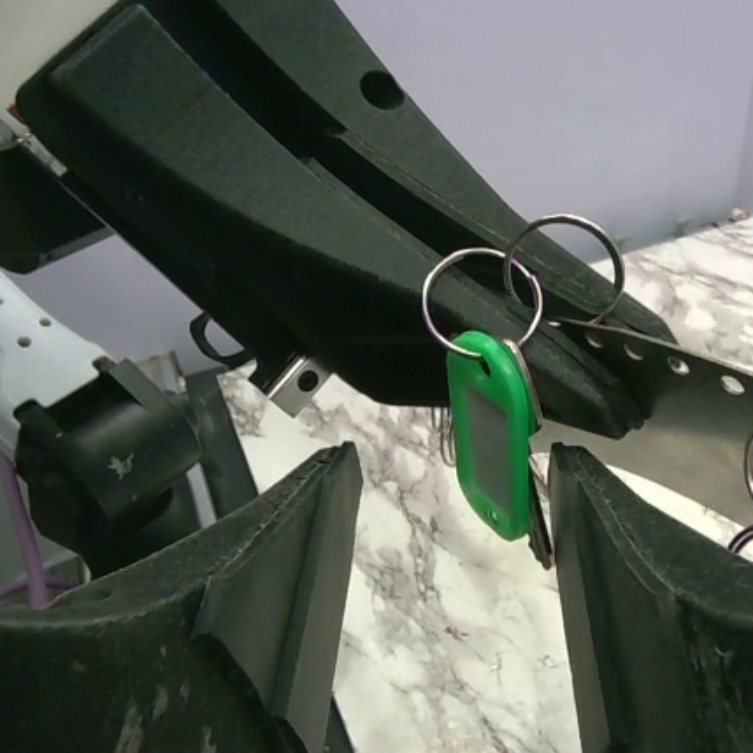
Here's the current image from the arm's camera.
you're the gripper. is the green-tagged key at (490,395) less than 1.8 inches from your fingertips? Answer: Yep.
